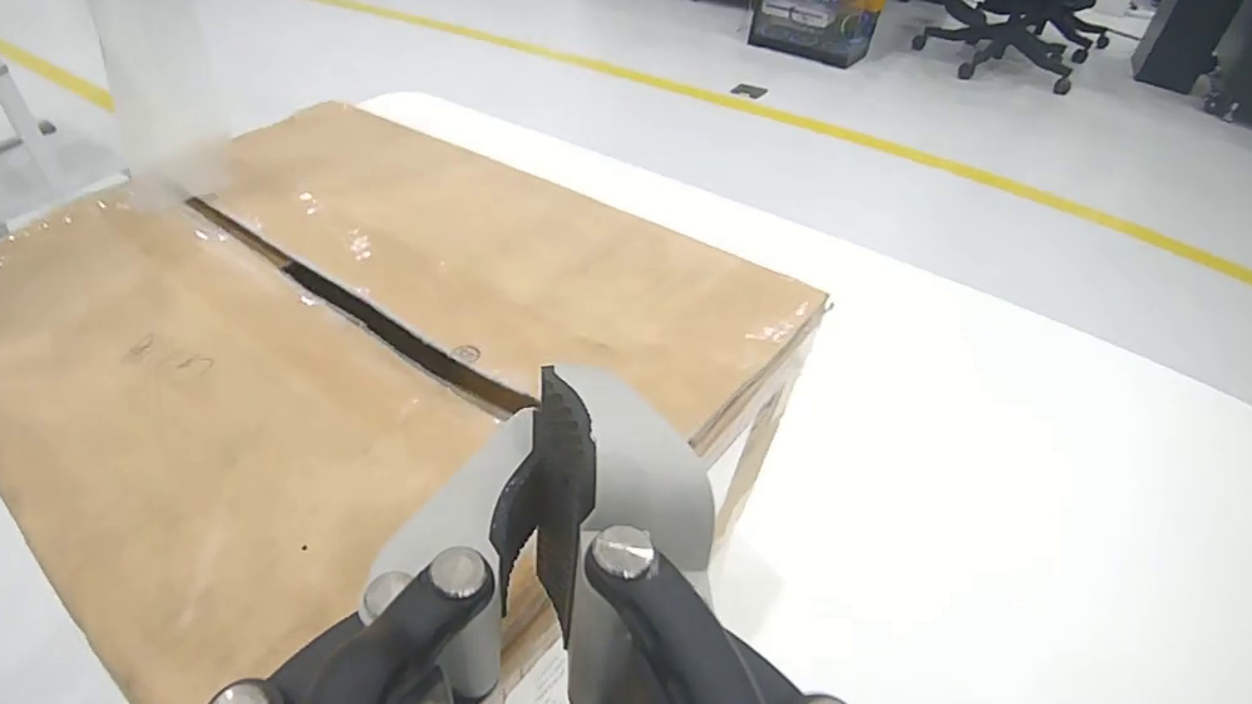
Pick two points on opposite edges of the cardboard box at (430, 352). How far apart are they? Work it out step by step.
Physical size ≈ 24.1 cm
Endpoints: (23, 534), (686, 239)
Size in the image = √((686 − 23)² + (534 − 239)²) = 726 px
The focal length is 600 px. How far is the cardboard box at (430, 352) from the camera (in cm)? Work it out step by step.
Distance from the camera = focal length × physical size ÷ size in the image = 600 × 24.1 ÷ 726 = 19.9 cm
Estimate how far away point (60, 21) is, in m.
2.893
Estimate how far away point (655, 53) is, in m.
2.604
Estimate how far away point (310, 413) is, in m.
0.186
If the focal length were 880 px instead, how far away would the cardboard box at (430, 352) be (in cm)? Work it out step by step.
Distance from the camera = focal length × physical size ÷ size in the image = 880 × 24.1 ÷ 726 = 29.2 cm
